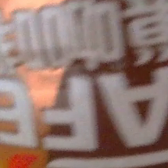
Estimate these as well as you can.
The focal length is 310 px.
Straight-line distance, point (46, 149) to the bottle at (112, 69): 1.8 centimetres.
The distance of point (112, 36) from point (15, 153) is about 2.7 centimetres.
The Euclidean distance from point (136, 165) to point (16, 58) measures 2.6 centimetres.
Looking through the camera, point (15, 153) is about 5.4 centimetres away.
